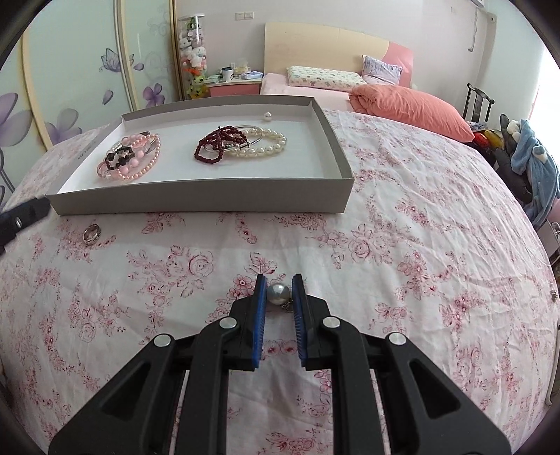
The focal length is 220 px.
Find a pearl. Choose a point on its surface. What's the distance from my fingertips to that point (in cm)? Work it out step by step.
Where the fingertips would meet: pixel (281, 286), depth ≈ 12.9 cm
Pearl: pixel (277, 293), depth ≈ 11.6 cm
Ahead = object depth - fingertip depth = 11.6 - 12.9 = -1.3 cm
Right of the fingertips ≈ -0.3 cm
Down from the fingertips ≈ 0.0 cm
Distance = sqrt(ahead^2 + right^2 + down^2) = sqrt((-1.3)^2 + (-0.3)^2 + 0.0^2) = 1.3 cm
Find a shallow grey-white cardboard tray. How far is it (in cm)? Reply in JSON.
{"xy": [273, 185], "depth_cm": 14.3}
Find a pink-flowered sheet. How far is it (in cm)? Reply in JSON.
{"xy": [432, 253], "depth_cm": 14.6}
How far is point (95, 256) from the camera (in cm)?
13.2
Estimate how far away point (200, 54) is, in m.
1.381
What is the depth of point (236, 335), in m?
0.071
